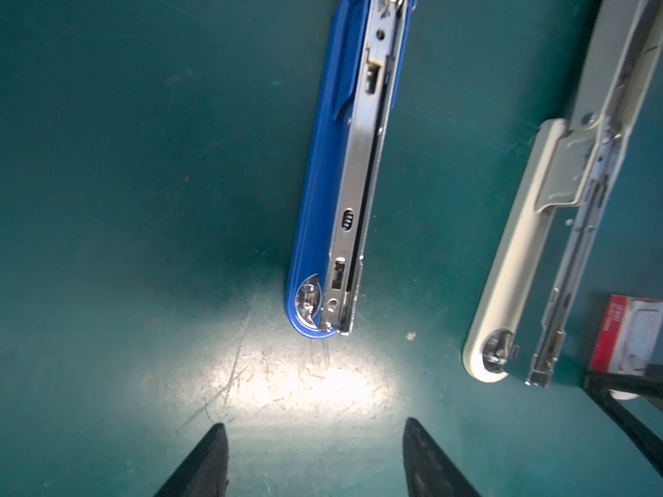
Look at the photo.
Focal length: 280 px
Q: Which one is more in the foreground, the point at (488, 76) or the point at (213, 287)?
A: The point at (213, 287).
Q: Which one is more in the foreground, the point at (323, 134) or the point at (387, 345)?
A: The point at (323, 134).
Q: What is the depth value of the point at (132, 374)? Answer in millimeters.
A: 135 mm.
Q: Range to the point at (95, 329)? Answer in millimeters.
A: 128 mm.
